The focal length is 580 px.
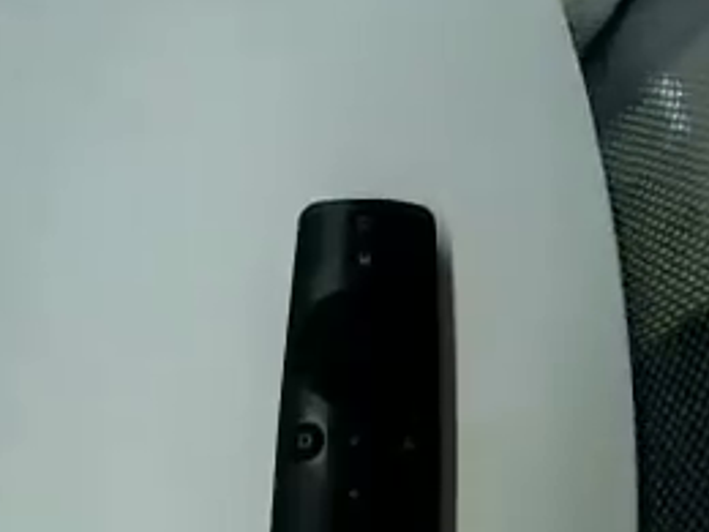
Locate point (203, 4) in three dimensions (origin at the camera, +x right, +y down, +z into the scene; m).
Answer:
(-0.070, -0.125, 0.245)

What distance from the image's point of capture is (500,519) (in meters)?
0.13

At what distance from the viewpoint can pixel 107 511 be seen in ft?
0.45

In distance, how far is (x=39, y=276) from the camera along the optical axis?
17.5cm

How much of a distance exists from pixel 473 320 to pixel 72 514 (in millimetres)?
125

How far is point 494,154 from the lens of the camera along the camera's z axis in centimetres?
18.6

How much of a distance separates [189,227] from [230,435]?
6.9 cm

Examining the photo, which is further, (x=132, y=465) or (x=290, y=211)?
(x=290, y=211)

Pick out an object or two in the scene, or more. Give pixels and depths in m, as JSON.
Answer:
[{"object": "long black remote control", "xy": [361, 451], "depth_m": 0.114}, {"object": "white table", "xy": [55, 287], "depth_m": 0.172}]

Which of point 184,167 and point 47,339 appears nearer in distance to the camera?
point 47,339

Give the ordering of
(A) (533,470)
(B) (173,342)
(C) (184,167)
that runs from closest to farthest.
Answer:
(A) (533,470), (B) (173,342), (C) (184,167)

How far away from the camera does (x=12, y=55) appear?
9.71 inches

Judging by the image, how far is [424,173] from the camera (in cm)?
18.4

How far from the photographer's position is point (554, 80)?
7.98 inches

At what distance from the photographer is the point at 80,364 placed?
158mm

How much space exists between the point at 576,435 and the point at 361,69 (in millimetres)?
149

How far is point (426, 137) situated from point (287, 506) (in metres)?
0.13

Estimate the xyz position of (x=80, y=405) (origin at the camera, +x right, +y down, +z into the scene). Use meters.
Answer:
(-0.080, 0.038, 0.152)
